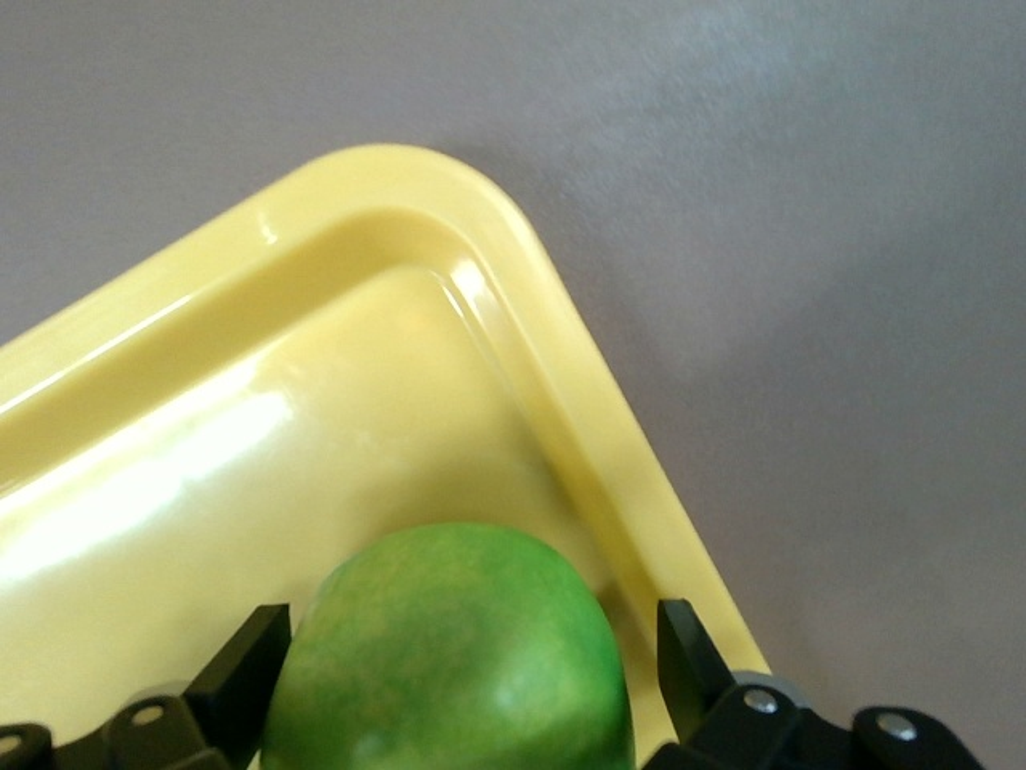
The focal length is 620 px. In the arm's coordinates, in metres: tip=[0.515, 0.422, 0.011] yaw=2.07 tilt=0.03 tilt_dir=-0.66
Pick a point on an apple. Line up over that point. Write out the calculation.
Apple: pixel (451, 656)
Going straight down, the gripper lands at: (480, 588)
Offset right in the picture ≈ 0.001 m
Offset up in the picture ≈ 0.019 m (measured in the arm's xy plane; from this camera angle, the point appears below the landing spot)
Picture right, in the arm's axes = (cos(yaw), sin(yaw)) = (cos(2.07), sin(2.07)) = (-0.479, 0.878)
Picture up, in the arm's axes = (-sin(yaw), cos(yaw)) = (-0.878, -0.479)
Move = offset right × picture right + offset up × picture up = 0.001 × (-0.479, 0.878) + 0.019 × (-0.878, -0.479) = (-0.017, -0.008) m
New position = tip + move = (0.515, 0.422) + (-0.017, -0.008) = (0.498, 0.414) m
Length of the move = √((-0.017)² + (-0.008)²) = 0.019 m
Lined up already (within 0.02 m)? 0.019 < 0.02, so yes
